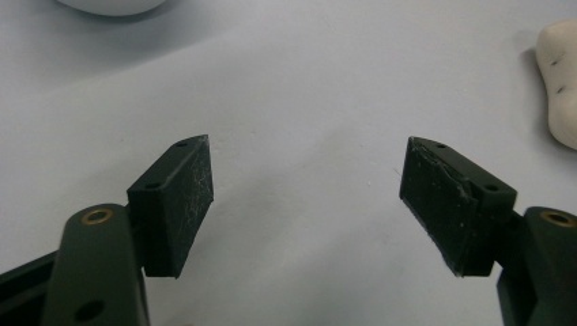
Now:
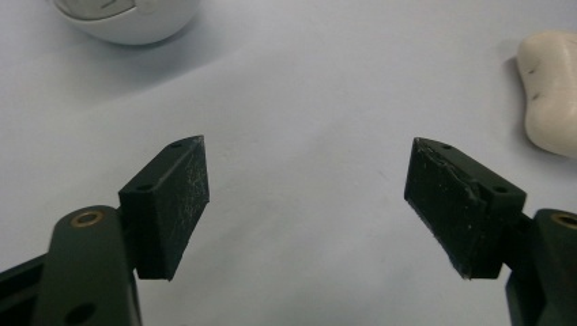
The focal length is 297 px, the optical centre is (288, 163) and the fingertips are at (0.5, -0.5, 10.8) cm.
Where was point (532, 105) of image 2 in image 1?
[557, 99]
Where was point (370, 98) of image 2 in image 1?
[381, 88]
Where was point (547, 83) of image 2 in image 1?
[573, 75]
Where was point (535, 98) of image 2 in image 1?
[560, 91]
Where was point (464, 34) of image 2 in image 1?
[478, 22]
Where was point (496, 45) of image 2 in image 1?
[511, 35]
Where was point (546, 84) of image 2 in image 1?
[572, 76]
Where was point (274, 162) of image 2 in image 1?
[275, 157]
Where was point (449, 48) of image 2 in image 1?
[463, 36]
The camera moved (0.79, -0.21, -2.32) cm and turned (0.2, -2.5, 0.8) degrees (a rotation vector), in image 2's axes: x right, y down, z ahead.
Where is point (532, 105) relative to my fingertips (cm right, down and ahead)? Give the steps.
Match in image 1: (557, 99)
Lens distortion: small
Corrected for the turn = (557, 99) rotated by (-0.2, 2.5, -0.8) degrees = (580, 93)
Shift in x = 580 - 532 = 48 px
Pixels from centre = 580 - 288 = 292 px
Depth = (focal length · move right - pixels from centre · move ahead) / shift = (297 · 0.79 - 292 · (-2.32)) / 48 = (234.63 - (-677.44)) / 48 = 912.07 / 48 = 19.0 cm
Right of the camera ≈ 15.8 cm
Down from the camera ≈ -3.8 cm
From the fingertips = (right, down, depth) - fingertips = (15.8, -3.8, 19.0) - (0.5, -0.5, 10.8) = (15.3, -3.3, 8.2) cm
Between the fingers? no
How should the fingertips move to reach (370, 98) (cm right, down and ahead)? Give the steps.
Match in image 1: (381, 88)
Lens distortion: small
Corrected for the turn = (381, 88) rotated by (-0.2, 2.5, -0.8) degrees = (394, 87)
Shift in x = 394 - 370 = 24 px
Pixels from centre = 394 - 288 = 106 px
Depth = (focal length · move right - pixels from centre · move ahead) / shift = (297 · 0.79 - 106 · (-2.32)) / 24 = (234.63 - (-245.92)) / 24 = 480.55 / 24 = 20.0 cm
Right of the camera = (x - centre x) · depth / focal length = (370 - 288) · 20.0 / 297 = 5.5 cm
Down from the camera = (y - centre y) · depth / focal length = (98 - 163) · 20.0 / 297 = -4.4 cm
From the fingertips = (right, down, depth) - fingertips = (5.5, -4.4, 20.0) - (0.5, -0.5, 10.8) = (5.0, -3.9, 9.2) cm
Between the fingers? no
